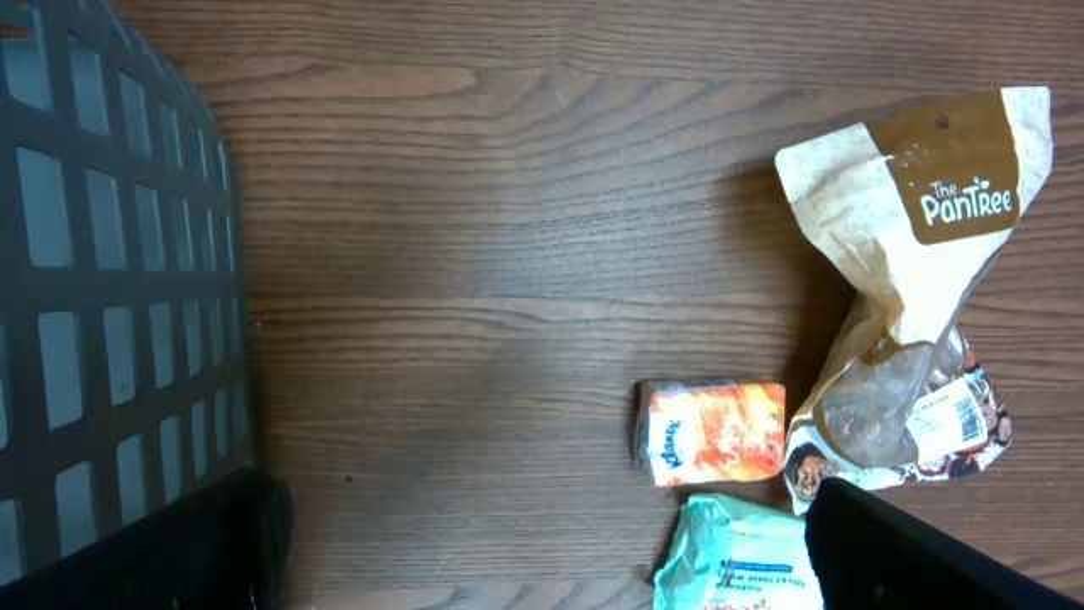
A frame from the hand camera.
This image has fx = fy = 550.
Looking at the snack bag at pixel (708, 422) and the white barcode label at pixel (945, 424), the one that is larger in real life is the snack bag.
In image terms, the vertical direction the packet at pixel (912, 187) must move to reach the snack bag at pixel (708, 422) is down.
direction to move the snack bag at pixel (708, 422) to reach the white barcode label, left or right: right
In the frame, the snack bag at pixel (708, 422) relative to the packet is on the left.
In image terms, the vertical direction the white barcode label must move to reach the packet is up.
